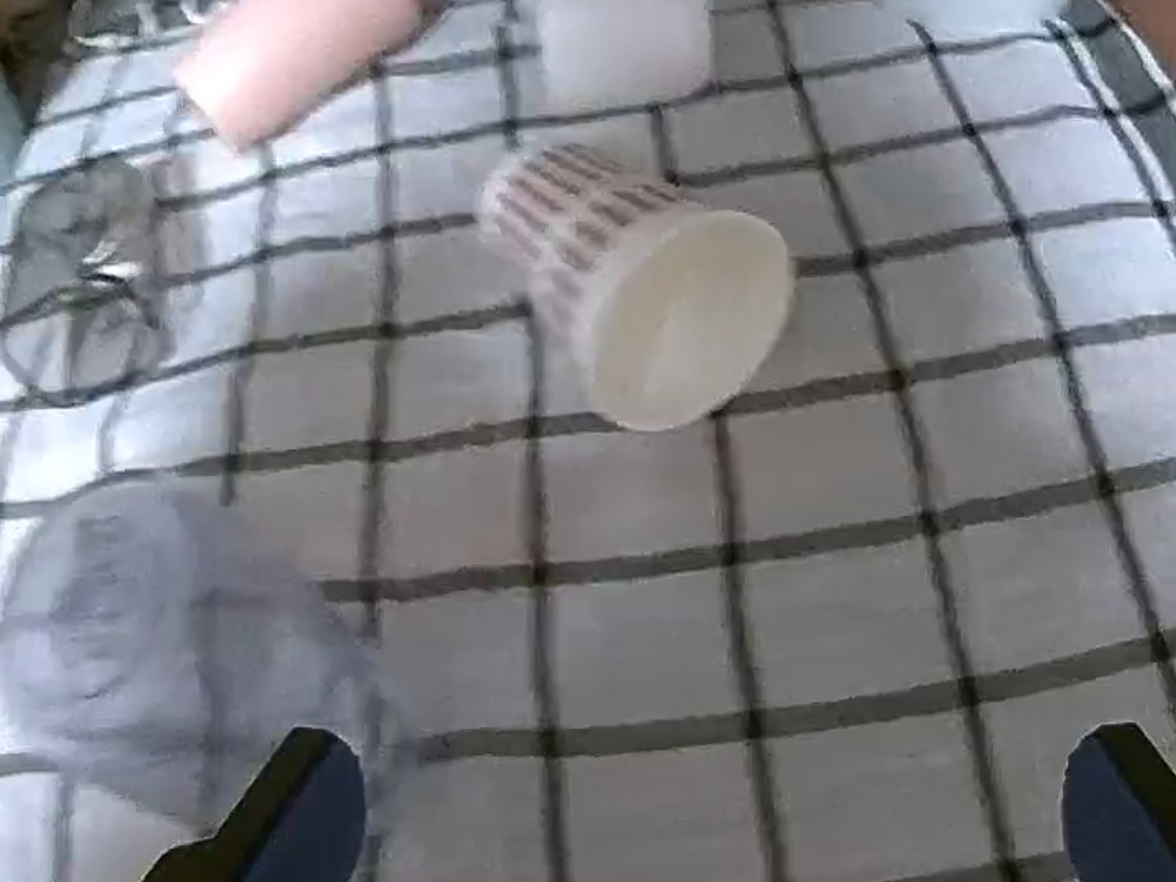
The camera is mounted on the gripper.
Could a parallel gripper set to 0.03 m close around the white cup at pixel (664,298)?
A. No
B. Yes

A

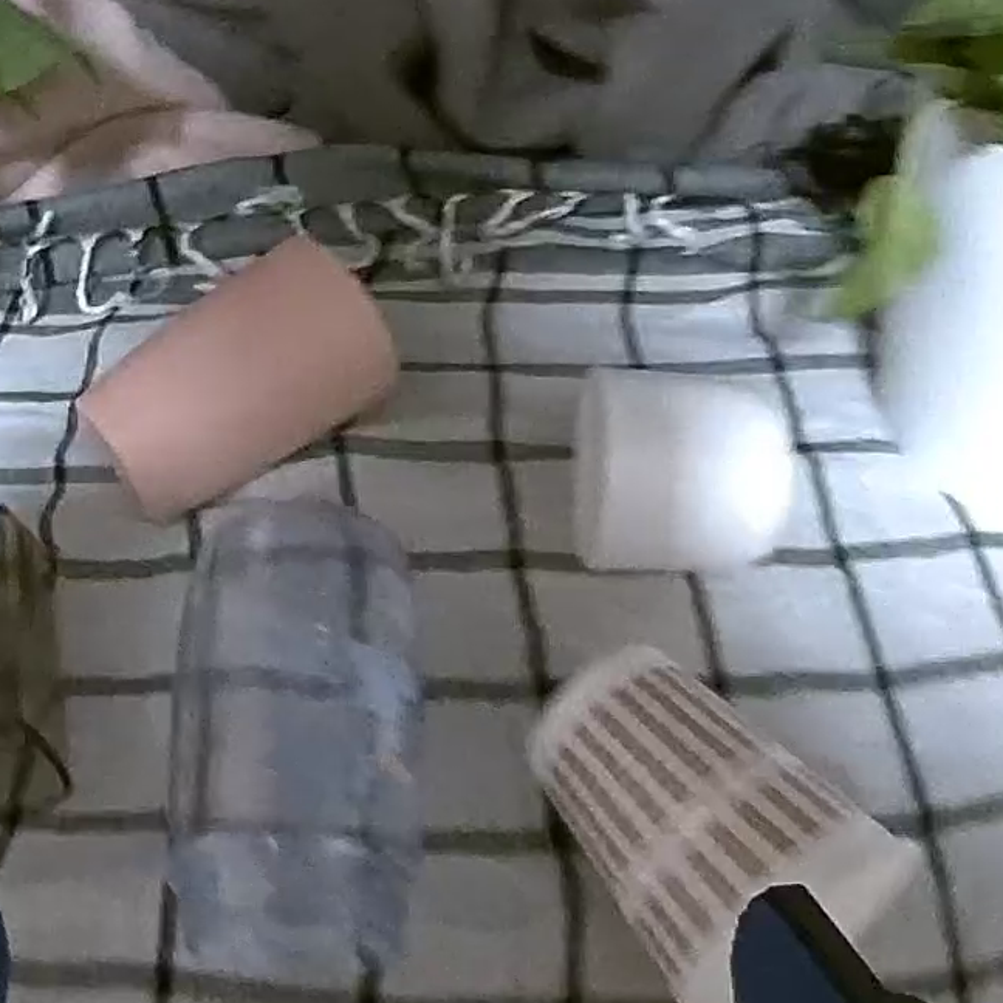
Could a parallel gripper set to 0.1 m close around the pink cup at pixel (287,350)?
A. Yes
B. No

A

